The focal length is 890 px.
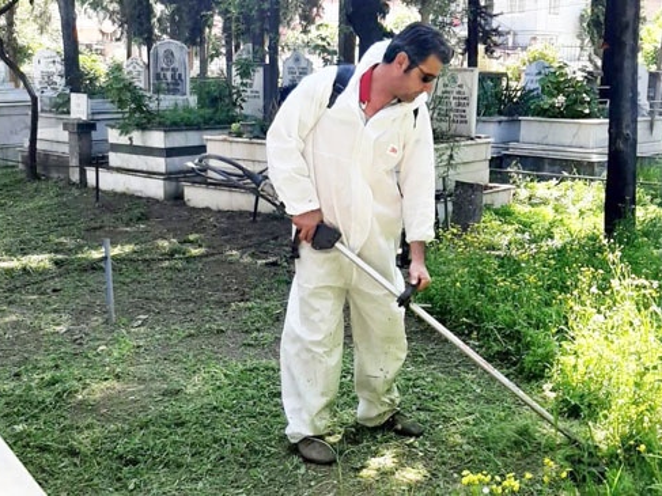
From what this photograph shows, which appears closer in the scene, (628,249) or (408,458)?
(408,458)

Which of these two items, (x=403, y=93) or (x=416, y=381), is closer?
(x=403, y=93)

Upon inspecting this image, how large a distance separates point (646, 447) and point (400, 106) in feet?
5.15

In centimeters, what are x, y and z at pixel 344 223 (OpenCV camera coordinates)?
(6, -10, 362)

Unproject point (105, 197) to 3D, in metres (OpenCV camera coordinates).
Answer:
(-2.82, -0.63, 11.13)

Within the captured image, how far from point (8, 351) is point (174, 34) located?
26836 mm

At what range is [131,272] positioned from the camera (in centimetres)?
737

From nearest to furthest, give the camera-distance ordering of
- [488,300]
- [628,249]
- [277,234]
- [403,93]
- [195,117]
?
[403,93] < [488,300] < [628,249] < [277,234] < [195,117]

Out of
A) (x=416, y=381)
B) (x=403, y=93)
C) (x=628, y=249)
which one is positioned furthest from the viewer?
(x=628, y=249)

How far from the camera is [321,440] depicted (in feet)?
12.5

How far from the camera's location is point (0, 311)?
6271 mm

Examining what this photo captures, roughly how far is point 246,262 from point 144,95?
5.07 m

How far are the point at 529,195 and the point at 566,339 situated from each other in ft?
19.7

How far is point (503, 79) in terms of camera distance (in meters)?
17.3

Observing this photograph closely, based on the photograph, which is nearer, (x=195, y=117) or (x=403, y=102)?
(x=403, y=102)

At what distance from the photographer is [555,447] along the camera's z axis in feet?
12.2

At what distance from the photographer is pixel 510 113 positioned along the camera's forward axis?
14.5 meters

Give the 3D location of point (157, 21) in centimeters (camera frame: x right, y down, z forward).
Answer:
(-619, -808, 3167)

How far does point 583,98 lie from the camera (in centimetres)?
1314

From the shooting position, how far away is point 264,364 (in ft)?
16.4

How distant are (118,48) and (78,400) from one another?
218 feet

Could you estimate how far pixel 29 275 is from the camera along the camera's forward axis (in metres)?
7.33

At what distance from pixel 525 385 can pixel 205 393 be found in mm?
1657
